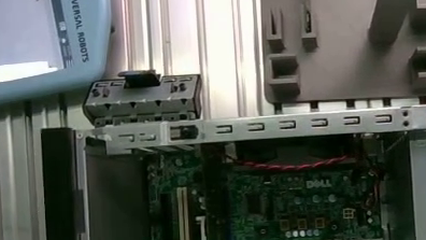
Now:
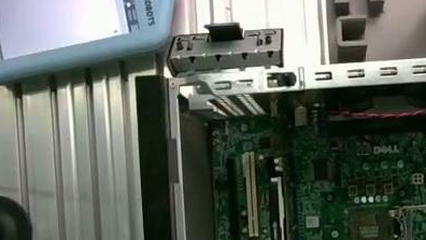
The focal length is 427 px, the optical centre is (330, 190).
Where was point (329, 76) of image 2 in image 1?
[230, 130]
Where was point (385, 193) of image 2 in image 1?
[316, 227]
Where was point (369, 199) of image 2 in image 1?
[301, 233]
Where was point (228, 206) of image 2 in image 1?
[163, 239]
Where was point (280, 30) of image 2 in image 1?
[196, 76]
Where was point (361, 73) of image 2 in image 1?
[261, 126]
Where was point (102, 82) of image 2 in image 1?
[42, 115]
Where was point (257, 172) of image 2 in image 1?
[190, 207]
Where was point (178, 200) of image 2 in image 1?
out of view
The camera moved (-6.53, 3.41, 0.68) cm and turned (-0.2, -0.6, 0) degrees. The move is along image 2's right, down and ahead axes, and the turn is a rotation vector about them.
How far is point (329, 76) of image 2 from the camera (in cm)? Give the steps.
In image 1: (230, 130)
Lens distortion: small
With the camera's turn undone = (230, 130) rotated by (0.2, 0.6, 0) degrees = (235, 129)
Disparity in x = 235 - 329 = -94 px
Pixels from centre = 235 - 330 = -95 px
Depth = (focal length * move right - pixels from centre * move ahead) / disparity = (427 * (-6.53) - (-95) * 0.68) / (-94) = (-2788.31 - (-64.6)) / (-94) = -2723.71 / (-94) = 29.0 cm
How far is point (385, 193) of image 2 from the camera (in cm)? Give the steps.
In image 1: (316, 227)
Lens distortion: small
With the camera's turn undone = (316, 227) rotated by (0.2, 0.6, 0) degrees = (320, 225)
Disparity in x = 320 - 385 = -65 px
Pixels from centre = 320 - 330 = -10 px
Depth = (focal length * move right - pixels from centre * move ahead) / disparity = (427 * (-6.53) - (-10) * 0.68) / (-65) = (-2788.31 - (-6.8)) / (-65) = -2781.51 / (-65) = 42.8 cm
